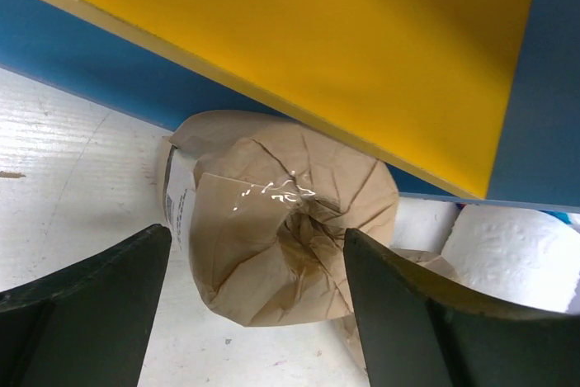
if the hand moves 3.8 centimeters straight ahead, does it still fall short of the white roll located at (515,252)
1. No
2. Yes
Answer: 2.
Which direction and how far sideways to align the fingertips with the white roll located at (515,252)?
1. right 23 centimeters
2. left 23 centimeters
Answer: 1.
